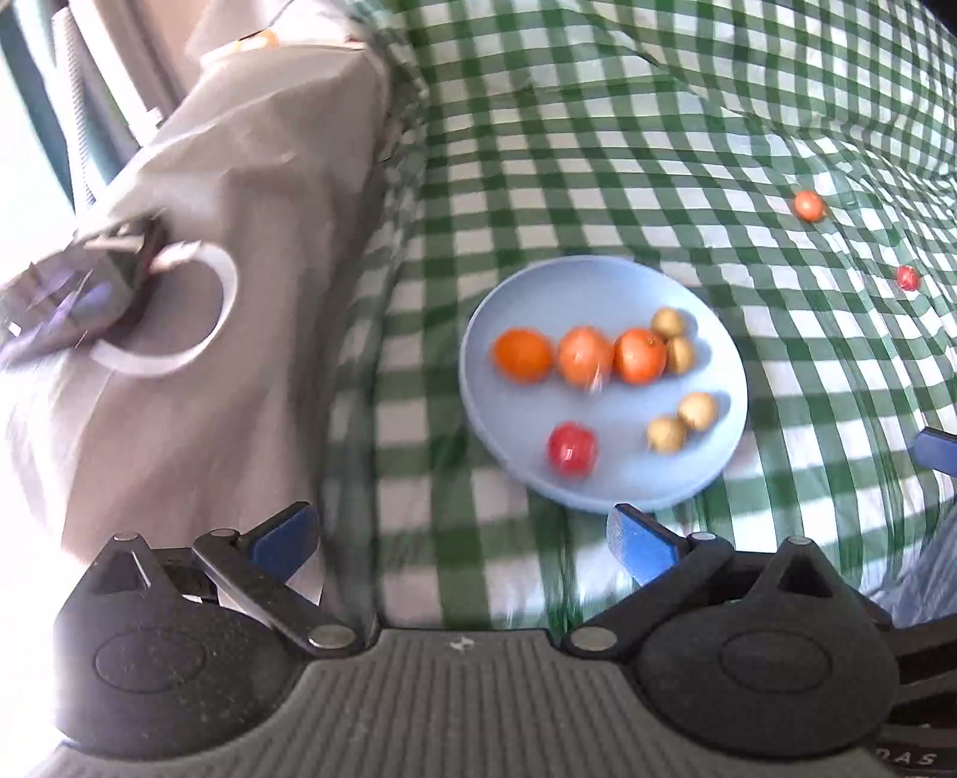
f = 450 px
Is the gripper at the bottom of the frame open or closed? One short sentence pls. The gripper is open.
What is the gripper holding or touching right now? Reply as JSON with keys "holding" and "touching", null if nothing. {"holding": null, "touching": null}
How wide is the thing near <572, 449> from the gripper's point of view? about 0.030 m
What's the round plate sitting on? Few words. a green and white checkered cloth
